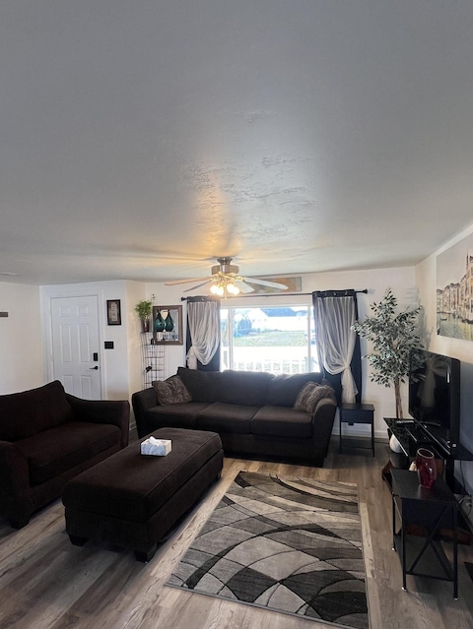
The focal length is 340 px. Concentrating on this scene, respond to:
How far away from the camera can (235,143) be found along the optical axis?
4.27 feet

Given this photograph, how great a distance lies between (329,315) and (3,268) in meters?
4.05

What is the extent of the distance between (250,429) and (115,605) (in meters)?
2.31

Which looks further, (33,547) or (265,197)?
(33,547)

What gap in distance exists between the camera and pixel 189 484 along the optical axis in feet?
8.94

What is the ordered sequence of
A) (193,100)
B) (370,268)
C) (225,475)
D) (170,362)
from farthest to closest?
(170,362)
(370,268)
(225,475)
(193,100)

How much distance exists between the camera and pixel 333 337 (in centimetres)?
469

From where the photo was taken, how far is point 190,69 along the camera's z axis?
3.03 feet

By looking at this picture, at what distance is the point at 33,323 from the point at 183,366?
2.56 metres

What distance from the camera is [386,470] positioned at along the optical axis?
3345mm

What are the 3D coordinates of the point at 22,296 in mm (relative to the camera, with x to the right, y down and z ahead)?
(-3373, -263, 5315)

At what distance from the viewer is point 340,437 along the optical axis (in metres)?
4.17

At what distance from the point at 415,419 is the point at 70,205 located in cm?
330

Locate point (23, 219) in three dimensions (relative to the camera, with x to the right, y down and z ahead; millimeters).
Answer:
(-1312, -579, 2105)

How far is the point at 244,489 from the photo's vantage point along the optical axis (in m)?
3.20

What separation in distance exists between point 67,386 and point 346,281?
469 cm

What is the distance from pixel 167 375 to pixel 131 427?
0.96 metres

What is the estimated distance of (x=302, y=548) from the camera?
2342mm

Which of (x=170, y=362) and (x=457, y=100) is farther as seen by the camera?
(x=170, y=362)

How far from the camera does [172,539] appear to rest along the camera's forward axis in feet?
8.02

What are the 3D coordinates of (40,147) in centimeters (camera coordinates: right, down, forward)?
(-73, -62, 129)

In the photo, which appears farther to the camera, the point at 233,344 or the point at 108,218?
the point at 233,344

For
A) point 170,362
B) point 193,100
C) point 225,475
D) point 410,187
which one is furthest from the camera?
point 170,362
